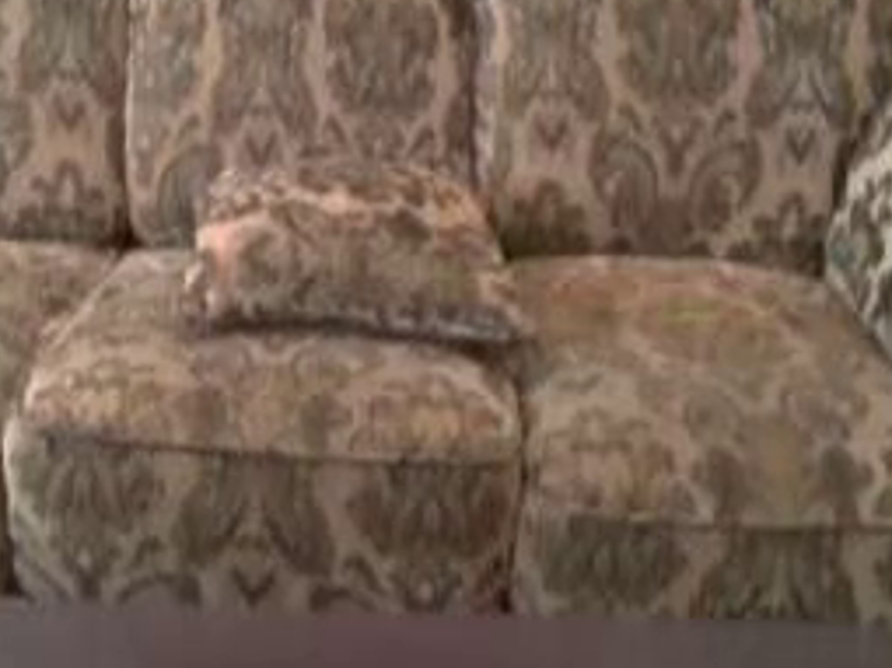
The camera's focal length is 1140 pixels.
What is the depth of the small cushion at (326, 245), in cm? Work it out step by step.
Actual size ~ 37.4 cm
Edge pixels: (197, 237), (497, 256)
Size in pixels = sqrt((497 - 197)**2 + (256 - 237)**2) = 301 px
Distance = focal length * actual size / size in pixels = 1140 * 37.4 / 301 = 141.6 cm
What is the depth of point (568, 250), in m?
1.74
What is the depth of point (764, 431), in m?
1.25
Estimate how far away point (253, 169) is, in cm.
174.8
